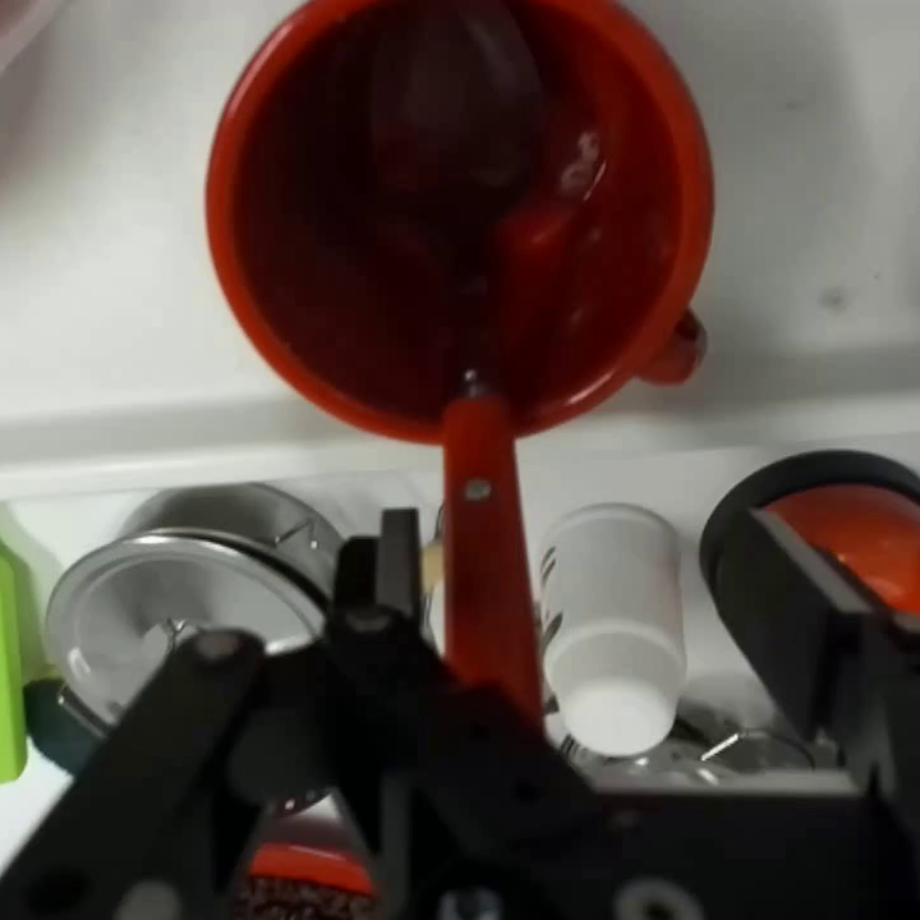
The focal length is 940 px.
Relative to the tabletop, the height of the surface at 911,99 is 0.0 cm.
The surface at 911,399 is 2.2 cm above the tabletop.
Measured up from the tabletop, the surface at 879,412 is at 2.2 cm.
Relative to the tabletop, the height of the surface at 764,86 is 0.0 cm.
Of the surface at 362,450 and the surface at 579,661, the surface at 579,661 is higher.
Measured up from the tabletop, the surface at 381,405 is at 8.8 cm.
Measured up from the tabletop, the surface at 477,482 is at 11.8 cm.
